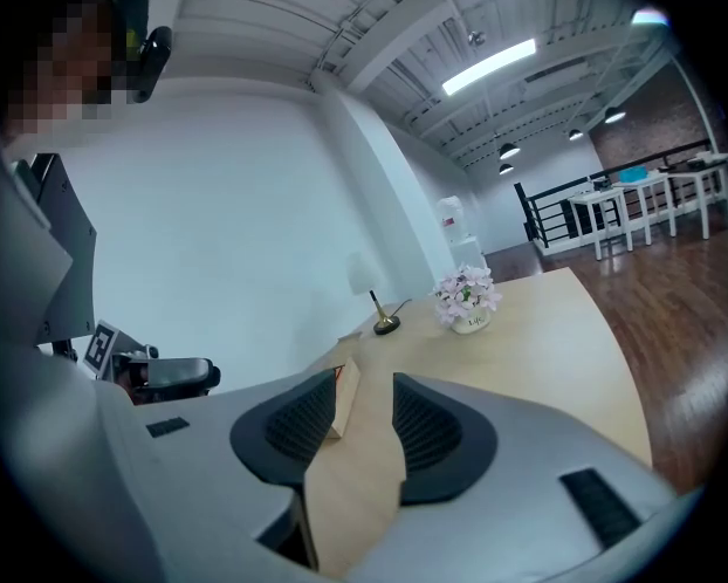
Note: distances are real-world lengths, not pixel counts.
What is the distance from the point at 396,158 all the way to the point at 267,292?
1.43 meters

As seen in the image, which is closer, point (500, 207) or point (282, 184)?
point (282, 184)

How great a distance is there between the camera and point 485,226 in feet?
13.87

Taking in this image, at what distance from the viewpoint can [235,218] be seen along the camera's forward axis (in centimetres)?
66.2

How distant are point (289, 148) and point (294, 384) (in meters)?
1.34

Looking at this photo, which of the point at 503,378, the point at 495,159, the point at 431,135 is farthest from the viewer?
the point at 495,159

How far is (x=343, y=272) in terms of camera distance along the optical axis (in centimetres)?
101.5

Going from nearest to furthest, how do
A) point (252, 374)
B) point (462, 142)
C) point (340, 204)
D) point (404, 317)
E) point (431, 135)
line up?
point (252, 374) → point (404, 317) → point (340, 204) → point (431, 135) → point (462, 142)

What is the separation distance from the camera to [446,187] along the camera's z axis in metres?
2.96

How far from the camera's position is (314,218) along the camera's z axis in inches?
37.16

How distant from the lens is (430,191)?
7.842 ft

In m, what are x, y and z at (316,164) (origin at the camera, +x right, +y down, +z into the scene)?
(-0.322, -0.861, 1.014)

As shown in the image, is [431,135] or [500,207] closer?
[431,135]

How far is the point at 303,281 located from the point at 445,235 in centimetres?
149.6

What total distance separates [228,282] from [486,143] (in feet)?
20.32

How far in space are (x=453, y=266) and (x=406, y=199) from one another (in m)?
0.76

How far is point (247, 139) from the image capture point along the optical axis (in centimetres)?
70.7

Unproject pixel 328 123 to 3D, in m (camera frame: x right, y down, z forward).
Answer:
(-0.303, -1.423, 1.126)

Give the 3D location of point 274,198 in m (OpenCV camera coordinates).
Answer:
(-0.471, -0.486, 0.799)

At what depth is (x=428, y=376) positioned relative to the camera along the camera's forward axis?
41.7 centimetres

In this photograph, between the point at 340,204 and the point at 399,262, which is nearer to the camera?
the point at 340,204

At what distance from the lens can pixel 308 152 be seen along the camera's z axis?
984 millimetres

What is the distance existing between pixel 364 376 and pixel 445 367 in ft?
0.84
